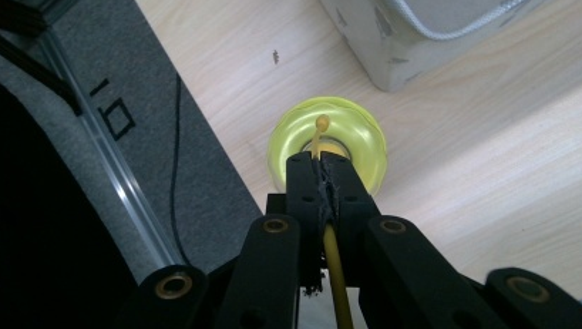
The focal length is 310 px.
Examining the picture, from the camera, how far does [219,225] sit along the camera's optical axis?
111.3 centimetres

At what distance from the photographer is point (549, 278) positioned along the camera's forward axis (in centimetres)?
31.4

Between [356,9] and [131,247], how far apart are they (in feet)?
4.18

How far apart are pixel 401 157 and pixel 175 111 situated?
94.6 cm

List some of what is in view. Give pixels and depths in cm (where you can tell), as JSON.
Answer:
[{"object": "thin yellow stick", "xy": [336, 275], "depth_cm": 7.8}, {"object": "metal rail", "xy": [125, 187], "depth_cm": 117.8}, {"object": "disc toy", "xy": [360, 134]}]

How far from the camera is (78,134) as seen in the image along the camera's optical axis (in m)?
1.20

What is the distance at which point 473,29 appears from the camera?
5.42 inches

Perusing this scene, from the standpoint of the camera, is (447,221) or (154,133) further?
(154,133)

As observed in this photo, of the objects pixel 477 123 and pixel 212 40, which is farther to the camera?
pixel 212 40

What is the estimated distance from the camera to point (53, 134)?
1.23 metres

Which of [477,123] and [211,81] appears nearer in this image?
[477,123]

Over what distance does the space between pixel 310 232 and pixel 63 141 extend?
4.788ft

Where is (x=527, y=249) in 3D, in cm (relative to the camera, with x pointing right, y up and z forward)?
(24.2, -8.7, 31.6)

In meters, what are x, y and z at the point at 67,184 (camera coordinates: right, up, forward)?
(-0.781, -0.070, 1.066)

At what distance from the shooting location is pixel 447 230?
1.085 ft

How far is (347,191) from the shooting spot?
94 mm

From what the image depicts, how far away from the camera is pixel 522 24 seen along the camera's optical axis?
296 millimetres

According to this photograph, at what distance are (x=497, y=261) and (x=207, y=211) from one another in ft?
3.12
